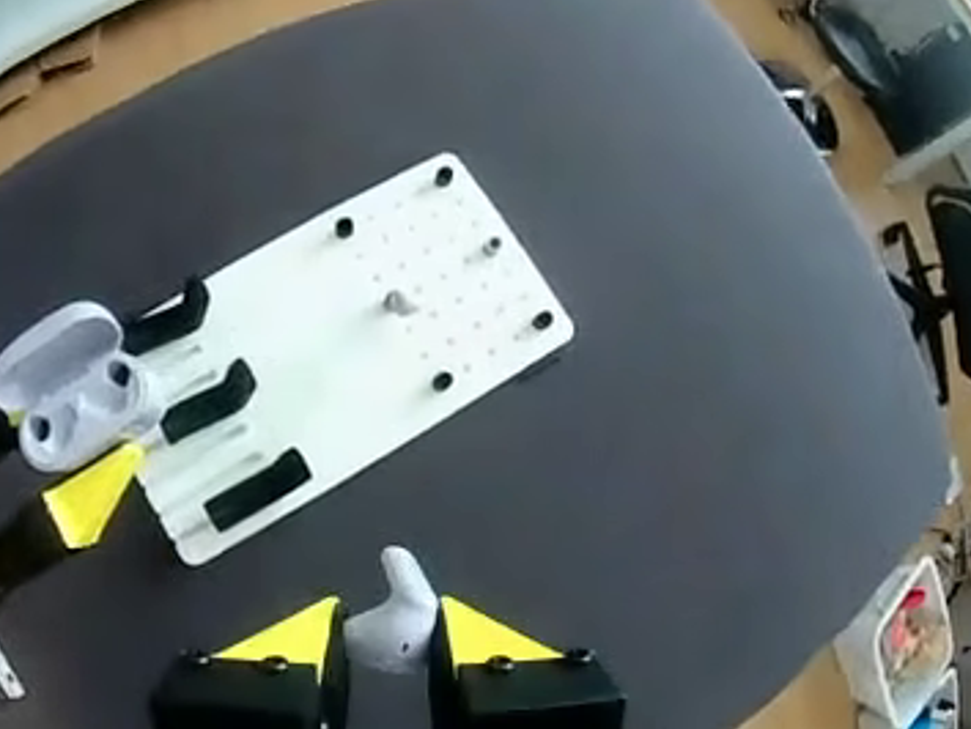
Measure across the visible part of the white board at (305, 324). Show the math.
True span ≈ 15.9 cm
Edge pixels: (260, 249), (386, 456)
Span in pixels = √((386 − 260)² + (456 − 249)²) = 242 px
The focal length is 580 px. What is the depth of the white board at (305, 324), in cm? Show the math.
Depth = focal length × true span / span in pixels = 580 × 15.9 / 242 = 38.1 cm
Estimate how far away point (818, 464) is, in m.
0.392
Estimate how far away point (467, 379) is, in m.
0.369
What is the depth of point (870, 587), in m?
0.383
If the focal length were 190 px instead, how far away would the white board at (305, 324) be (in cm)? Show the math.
Depth = focal length × true span / span in pixels = 190 × 15.9 / 242 = 12.5 cm
